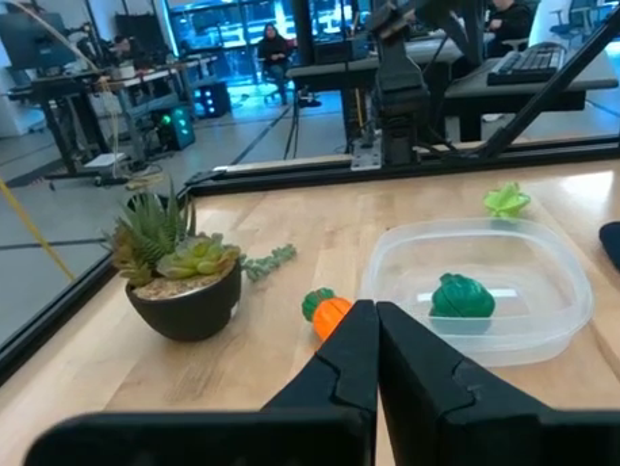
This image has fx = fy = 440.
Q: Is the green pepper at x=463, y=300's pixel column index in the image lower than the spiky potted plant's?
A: No.
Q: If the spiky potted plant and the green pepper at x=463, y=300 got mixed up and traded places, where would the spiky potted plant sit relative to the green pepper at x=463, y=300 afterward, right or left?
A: Right.
